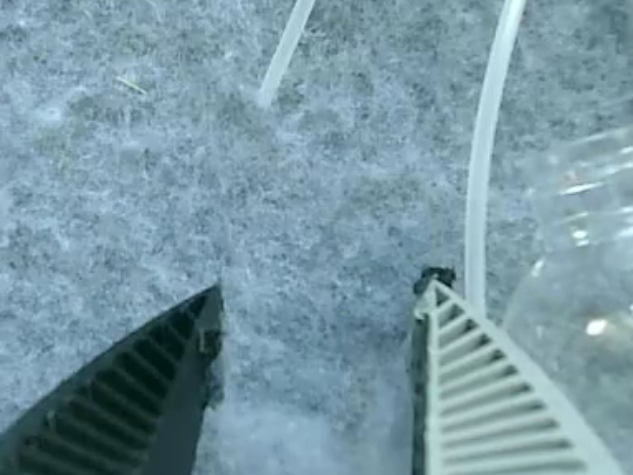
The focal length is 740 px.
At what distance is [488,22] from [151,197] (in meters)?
0.069

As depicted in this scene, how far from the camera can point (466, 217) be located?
0.136m

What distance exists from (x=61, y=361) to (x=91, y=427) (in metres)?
0.047

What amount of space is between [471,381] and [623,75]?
0.212 feet

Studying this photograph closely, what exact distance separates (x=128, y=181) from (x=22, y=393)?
0.046 meters

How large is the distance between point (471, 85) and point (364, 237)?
0.033m

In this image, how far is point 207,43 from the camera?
0.137 meters

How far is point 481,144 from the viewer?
13.6cm

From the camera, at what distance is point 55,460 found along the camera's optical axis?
91 millimetres

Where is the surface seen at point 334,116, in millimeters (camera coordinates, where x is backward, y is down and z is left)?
(-136, -22, -3)

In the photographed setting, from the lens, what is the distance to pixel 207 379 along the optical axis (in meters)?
0.125

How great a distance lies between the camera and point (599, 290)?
13.3 centimetres

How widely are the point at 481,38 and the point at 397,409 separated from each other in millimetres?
68

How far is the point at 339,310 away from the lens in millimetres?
138

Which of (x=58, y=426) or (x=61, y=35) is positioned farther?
(x=61, y=35)

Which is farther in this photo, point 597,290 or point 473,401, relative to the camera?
point 597,290

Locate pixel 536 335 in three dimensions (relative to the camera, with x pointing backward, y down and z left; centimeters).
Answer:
(-13.4, 1.7, -3.8)

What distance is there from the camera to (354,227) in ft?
0.449

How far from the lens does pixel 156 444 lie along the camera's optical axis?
99mm

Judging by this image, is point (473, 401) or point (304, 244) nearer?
point (473, 401)

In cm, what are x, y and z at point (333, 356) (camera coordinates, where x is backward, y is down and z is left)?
(-13.8, 2.2, -0.3)
